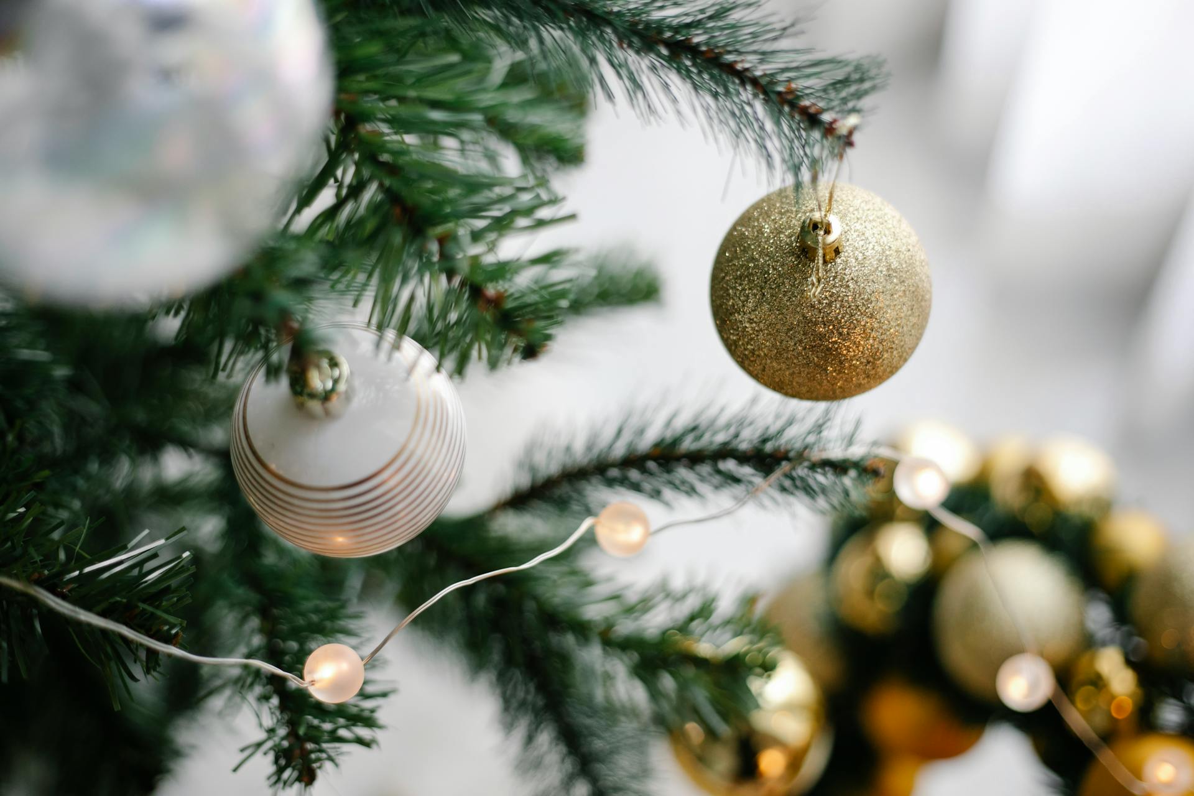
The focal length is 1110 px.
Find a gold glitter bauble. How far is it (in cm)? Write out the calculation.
Position in the image: (825, 315)
Edge pixels: (713, 296), (930, 294)
Size in pixels = √((930 − 713)² + (296 − 294)²) = 217 px
True size ≈ 5.8 cm
Depth = focal length × true size / size in pixels = 1110 × 5.8 / 217 = 29.7 cm
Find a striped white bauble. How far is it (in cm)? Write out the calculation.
Position in the image: (354, 448)
Edge pixels: (251, 502), (454, 393)
Size in pixels = √((454 − 251)² + (502 − 393)²) = 230 px
True size ≈ 5.8 cm
Depth = focal length × true size / size in pixels = 1110 × 5.8 / 230 = 28.0 cm
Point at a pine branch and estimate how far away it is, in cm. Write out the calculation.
Position in the image: (690, 458)
Edge pixels: (518, 469), (851, 441)
Size in pixels = √((851 − 518)² + (469 − 441)²) = 334 px
True size ≈ 10.8 cm
Depth = focal length × true size / size in pixels = 1110 × 10.8 / 334 = 35.9 cm
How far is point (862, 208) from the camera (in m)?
0.299
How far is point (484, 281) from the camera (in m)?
0.256
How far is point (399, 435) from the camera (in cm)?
27.8
